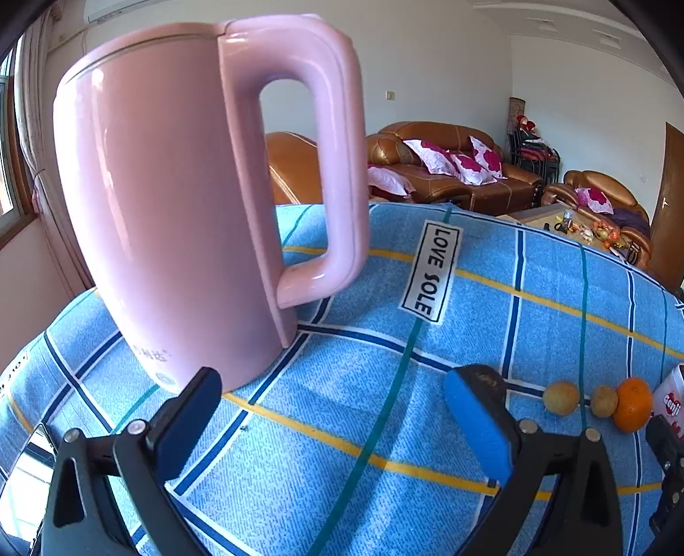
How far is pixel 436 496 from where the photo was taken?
97 mm

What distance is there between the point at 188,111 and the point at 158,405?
18.3 cm

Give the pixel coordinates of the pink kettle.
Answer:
(177, 212)

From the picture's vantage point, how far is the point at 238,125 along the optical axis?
0.10m

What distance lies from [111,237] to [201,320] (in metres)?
0.07

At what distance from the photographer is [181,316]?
121mm

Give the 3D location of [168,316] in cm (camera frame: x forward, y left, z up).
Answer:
(11.8, 9.0, -1.9)

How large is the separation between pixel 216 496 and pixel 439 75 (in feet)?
10.85

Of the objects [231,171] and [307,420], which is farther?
[307,420]

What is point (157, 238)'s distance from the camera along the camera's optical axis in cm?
9.9

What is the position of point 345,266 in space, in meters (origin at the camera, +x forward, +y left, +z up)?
(0.149, -0.002, 0.007)

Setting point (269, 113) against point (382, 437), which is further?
point (269, 113)

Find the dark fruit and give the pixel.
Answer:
(485, 379)

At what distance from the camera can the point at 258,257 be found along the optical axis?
14.5 centimetres

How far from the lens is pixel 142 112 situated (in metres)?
0.07

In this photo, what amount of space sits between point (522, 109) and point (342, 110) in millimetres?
4562

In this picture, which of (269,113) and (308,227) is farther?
(269,113)

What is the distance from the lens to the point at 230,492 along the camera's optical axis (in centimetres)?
9.8

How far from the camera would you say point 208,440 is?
125mm
